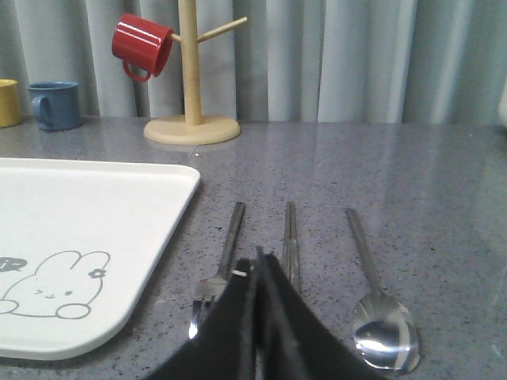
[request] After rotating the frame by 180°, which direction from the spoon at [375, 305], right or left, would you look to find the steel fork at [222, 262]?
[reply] right
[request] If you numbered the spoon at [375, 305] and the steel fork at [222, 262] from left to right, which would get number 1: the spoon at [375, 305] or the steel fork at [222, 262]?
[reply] the steel fork
